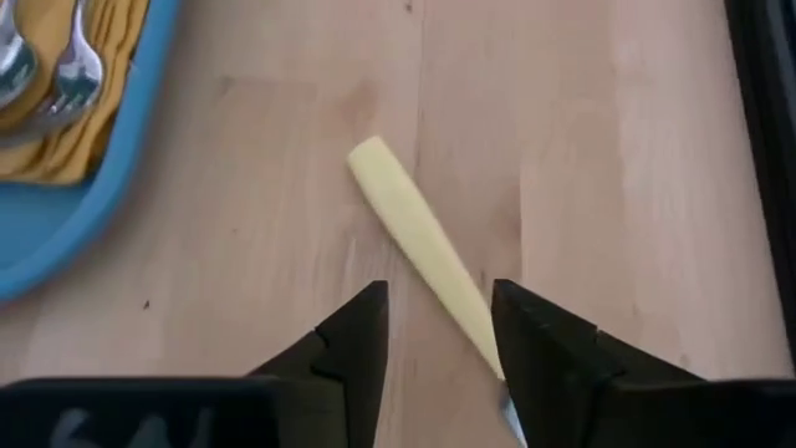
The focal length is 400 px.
Suppose two grippers wait at opposite side edges of the image. Which one, right or left, has the longer reach to the fork seen at (78, 75)?
Answer:
right
If you kept only the pixel columns with index above width / 2, would the spoon seen at (15, 56) still be visible?
Answer:
no
To close the horizontal gap between the fork seen at (78, 75) and the gripper by moving only the gripper, should it be shifted left or right?
Answer:
left
